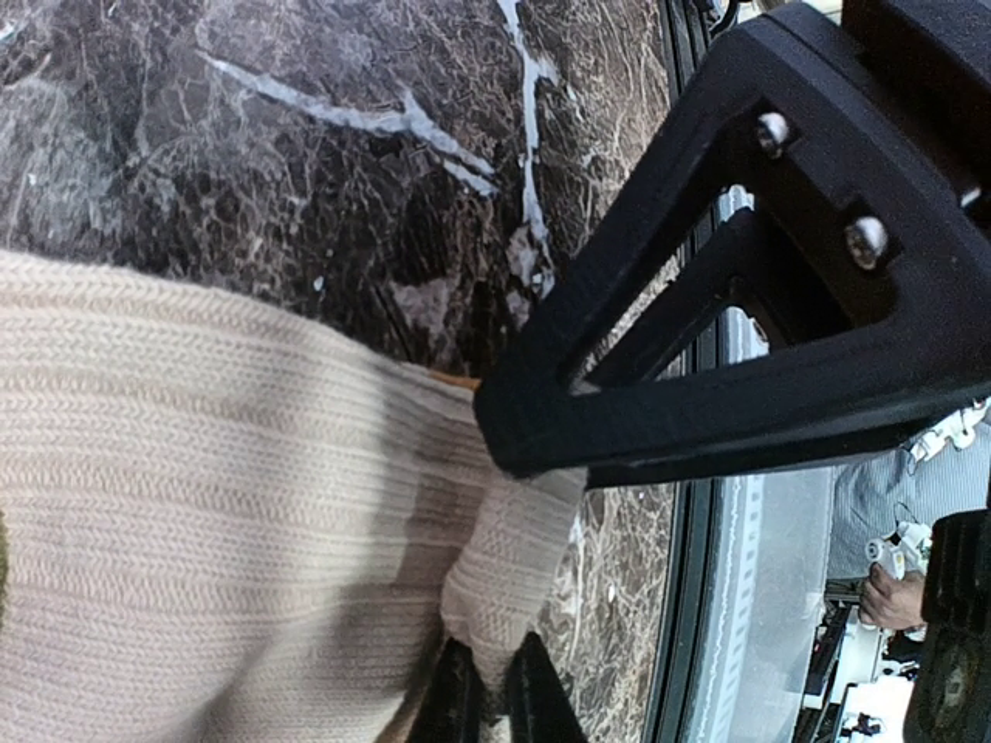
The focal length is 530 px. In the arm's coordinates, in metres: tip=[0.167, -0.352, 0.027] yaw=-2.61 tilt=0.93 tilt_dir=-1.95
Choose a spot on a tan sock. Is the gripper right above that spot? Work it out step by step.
Tan sock: pixel (186, 511)
Spot straight below the gripper: (438, 630)
Error right in the image ≈ -0.052 m
Error up in the image ≈ 0.032 m
Image right, in the arm's axes = (cos(yaw), sin(yaw)) = (cos(-2.61), sin(-2.61)) = (-0.862, -0.507)
Image up, in the arm's axes = (-sin(yaw), cos(yaw)) = (0.507, -0.862)
Move = error right × image right + error up × image up = -0.052 × (-0.862, -0.507) + 0.032 × (0.507, -0.862) = (0.061, -0.001) m
Goal = tip + move = (0.167, -0.352) + (0.061, -0.001) = (0.228, -0.353) m
Distance to move = √(0.061² + (-0.001)²) = 0.061 m
Lined up (within 0.02 m)? 0.061 ≥ 0.02, so no
